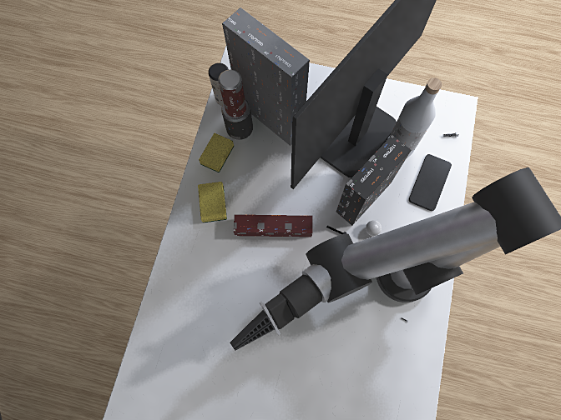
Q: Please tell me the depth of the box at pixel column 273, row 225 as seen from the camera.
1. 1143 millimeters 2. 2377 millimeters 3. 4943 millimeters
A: 1
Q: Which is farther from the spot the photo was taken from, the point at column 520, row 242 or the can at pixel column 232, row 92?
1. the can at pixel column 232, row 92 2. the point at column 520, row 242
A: 1
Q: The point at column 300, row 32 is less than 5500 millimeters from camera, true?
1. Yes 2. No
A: 1
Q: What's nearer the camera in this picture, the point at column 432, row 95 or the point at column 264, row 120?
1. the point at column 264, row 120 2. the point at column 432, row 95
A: 2
